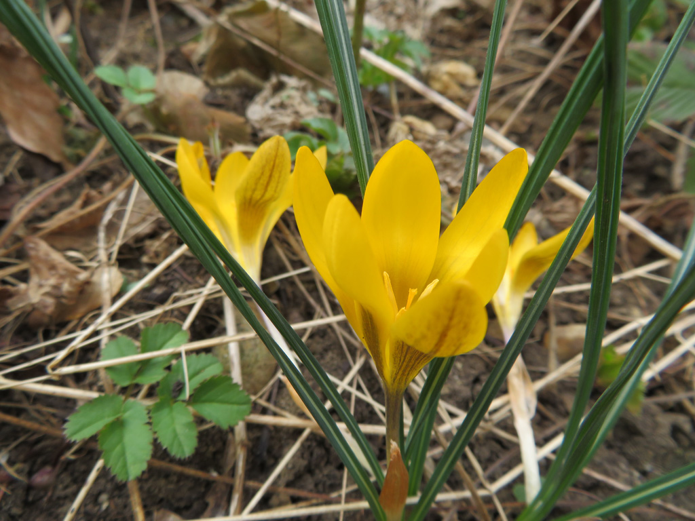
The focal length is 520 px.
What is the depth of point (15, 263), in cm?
19.7
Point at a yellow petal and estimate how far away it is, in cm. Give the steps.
Pixel: (314, 219)
Edges: (298, 149), (357, 334)
Apparent size = sqrt((357 - 298)^2 + (334 - 149)^2) = 194 px
True size ≈ 3.7 cm
Depth = focal length * true size / apparent size = 520 * 3.7 / 194 = 9.9 cm
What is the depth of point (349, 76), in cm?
11.4
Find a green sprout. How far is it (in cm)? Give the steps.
Pixel: (168, 408)
Edges: (68, 438), (221, 370)
Apparent size = sqrt((221 - 68)^2 + (438 - 370)^2) = 167 px
True size ≈ 4.6 cm
Depth = focal length * true size / apparent size = 520 * 4.6 / 167 = 14.3 cm
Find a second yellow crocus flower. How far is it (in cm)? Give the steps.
Pixel: (239, 196)
Edges: (201, 143), (259, 279)
Apparent size = sqrt((259 - 201)^2 + (279 - 143)^2) = 148 px
True size ≈ 4.4 cm
Depth = focal length * true size / apparent size = 520 * 4.4 / 148 = 15.5 cm
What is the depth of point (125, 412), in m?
0.14
